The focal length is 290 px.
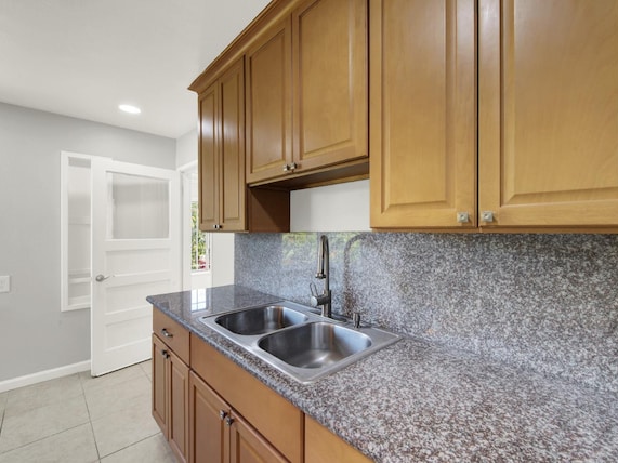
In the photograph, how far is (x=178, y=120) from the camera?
113 inches

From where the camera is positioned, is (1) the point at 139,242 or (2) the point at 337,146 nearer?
(2) the point at 337,146

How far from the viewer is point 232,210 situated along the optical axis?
1.75m

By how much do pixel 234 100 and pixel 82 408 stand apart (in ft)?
8.34

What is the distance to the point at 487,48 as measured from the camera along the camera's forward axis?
2.46ft

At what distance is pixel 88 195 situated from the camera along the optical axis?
2.95 m

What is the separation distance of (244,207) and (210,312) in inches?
23.6

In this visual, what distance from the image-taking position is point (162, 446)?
1878 mm

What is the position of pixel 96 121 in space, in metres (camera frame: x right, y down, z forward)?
(-2.07, -1.07, 2.88)

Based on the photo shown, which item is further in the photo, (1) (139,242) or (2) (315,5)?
(1) (139,242)

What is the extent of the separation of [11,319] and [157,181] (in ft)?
5.57

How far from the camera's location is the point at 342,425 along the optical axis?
26.9 inches

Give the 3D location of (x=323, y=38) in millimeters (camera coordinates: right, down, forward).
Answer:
(56, -772, 1173)

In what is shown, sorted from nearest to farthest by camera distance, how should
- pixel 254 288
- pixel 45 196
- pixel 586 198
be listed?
1. pixel 586 198
2. pixel 254 288
3. pixel 45 196

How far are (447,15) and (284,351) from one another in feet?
4.35

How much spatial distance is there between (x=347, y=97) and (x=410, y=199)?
1.52 ft

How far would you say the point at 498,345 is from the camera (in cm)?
99

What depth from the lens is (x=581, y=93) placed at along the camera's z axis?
24.7 inches

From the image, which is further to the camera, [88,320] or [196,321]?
[88,320]

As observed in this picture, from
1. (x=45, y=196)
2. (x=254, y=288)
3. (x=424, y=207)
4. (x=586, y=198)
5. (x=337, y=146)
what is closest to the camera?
(x=586, y=198)

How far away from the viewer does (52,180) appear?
266cm

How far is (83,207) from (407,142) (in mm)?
3231

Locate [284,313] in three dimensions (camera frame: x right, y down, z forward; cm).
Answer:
(-14, 47, 169)
